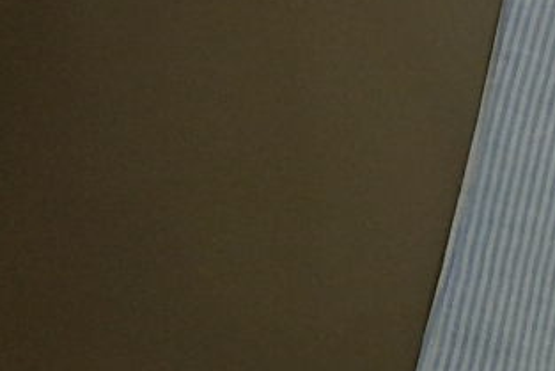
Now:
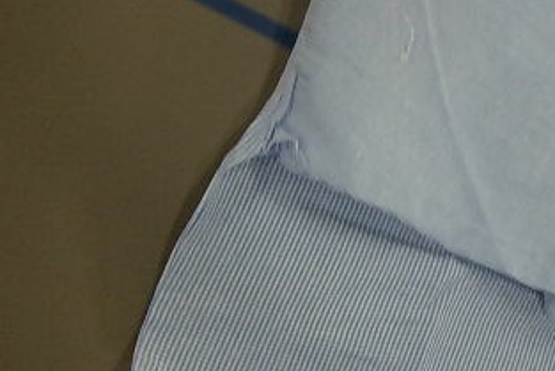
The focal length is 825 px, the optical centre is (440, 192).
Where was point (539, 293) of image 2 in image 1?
out of view
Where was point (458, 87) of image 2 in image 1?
out of view
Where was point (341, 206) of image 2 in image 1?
out of view
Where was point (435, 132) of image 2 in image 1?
out of view
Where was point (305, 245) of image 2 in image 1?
out of view
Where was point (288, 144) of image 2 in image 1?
out of view
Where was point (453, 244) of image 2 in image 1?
out of view
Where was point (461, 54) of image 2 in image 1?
out of view
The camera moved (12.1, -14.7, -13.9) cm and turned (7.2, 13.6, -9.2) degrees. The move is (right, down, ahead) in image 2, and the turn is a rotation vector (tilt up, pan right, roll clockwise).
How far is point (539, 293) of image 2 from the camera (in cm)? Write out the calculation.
Match in image 1: out of view, so can't triangulate
Estimated depth ≈ 44.4 cm
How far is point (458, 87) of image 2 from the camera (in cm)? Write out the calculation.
Match in image 1: out of view, so can't triangulate
Estimated depth ≈ 44.2 cm
